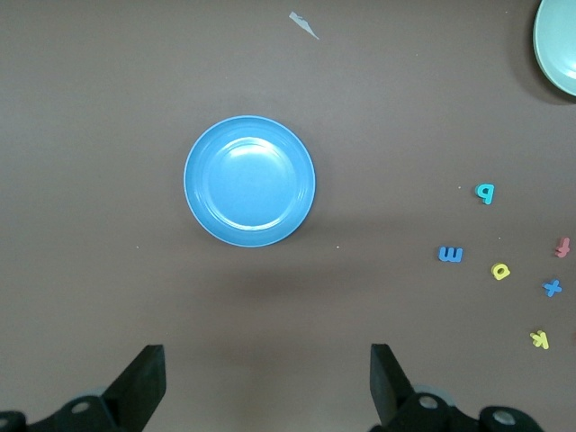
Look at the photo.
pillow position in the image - No pillow in this image.
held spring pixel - No held spring in view.
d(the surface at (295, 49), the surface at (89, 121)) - 33.1 cm.
